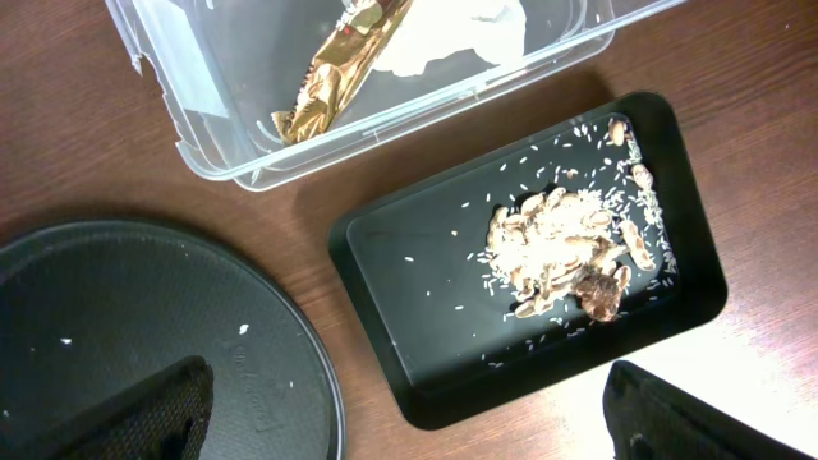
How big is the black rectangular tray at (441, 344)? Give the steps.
Real size ~ 27.4 cm
Edges: (367, 333), (698, 196)
Apparent size = sqrt((698 - 367)**2 + (333 - 196)**2) = 358 px
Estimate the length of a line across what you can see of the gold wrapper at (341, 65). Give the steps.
Real size ~ 3.7 cm
Edges: (318, 49), (362, 81)
Apparent size = sqrt((362 - 318)**2 + (81 - 49)**2) = 54 px
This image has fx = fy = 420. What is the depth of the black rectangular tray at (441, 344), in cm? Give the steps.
Distance = focal length * real size / apparent size = 420 * 27.4 / 358 = 32.1 cm
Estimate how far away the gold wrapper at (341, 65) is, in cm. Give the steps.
Distance = focal length * real size / apparent size = 420 * 3.7 / 54 = 28.8 cm
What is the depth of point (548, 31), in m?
0.32
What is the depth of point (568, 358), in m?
0.34
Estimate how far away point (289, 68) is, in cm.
32.3
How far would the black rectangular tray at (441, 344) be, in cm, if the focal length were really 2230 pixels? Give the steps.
Distance = focal length * real size / apparent size = 2230 * 27.4 / 358 = 170.7 cm
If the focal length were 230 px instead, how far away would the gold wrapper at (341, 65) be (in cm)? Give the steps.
Distance = focal length * real size / apparent size = 230 * 3.7 / 54 = 15.8 cm
